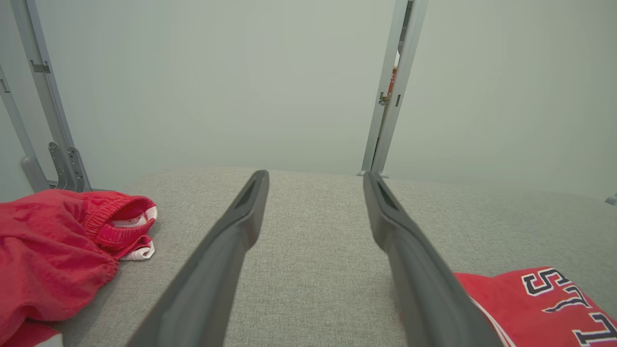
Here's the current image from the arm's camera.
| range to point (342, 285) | 24.4 cm |
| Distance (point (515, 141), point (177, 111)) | 110.1 cm |
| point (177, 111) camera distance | 72.4 cm |
